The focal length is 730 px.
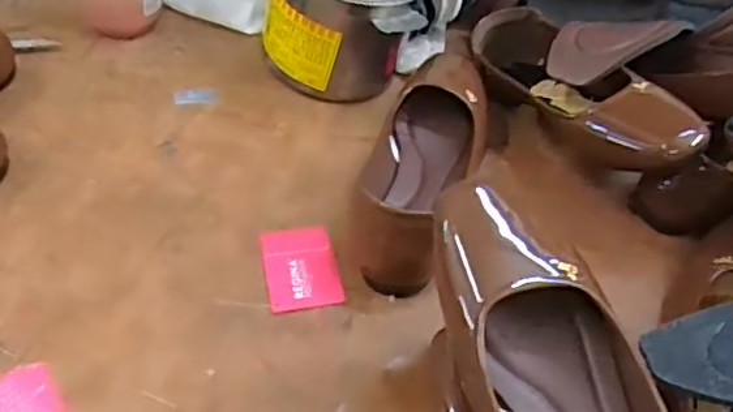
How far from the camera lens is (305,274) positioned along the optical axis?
0.531 metres

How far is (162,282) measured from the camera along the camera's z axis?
52.0 cm

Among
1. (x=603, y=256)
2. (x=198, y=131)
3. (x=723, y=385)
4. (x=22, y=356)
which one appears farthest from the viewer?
(x=198, y=131)

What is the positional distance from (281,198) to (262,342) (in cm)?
12.6

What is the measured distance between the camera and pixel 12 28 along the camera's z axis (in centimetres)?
67.5

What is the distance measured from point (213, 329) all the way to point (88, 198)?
0.163m

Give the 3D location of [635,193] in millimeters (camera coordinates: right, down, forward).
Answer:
(220, -10, 592)

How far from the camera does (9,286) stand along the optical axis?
0.509 metres

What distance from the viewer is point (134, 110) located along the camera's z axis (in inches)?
24.98

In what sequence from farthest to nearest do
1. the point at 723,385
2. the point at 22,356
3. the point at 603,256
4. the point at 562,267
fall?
1. the point at 603,256
2. the point at 22,356
3. the point at 723,385
4. the point at 562,267

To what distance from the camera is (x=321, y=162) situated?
0.606m

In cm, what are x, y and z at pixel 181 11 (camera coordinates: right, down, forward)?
(-18.6, -19.7, 73.4)

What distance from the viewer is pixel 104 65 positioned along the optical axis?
0.670 m

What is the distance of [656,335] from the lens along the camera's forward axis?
0.460m

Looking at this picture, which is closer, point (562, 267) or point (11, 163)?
point (562, 267)

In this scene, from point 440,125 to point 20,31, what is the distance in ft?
1.304

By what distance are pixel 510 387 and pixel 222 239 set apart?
0.251 meters

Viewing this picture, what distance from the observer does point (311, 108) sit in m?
0.662

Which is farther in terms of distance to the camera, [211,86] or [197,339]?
[211,86]

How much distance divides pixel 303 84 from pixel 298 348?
26.5cm

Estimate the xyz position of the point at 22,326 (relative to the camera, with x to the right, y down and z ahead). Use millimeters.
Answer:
(-231, 81, 488)

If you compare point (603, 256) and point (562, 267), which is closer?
point (562, 267)

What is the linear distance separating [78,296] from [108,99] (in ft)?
0.683
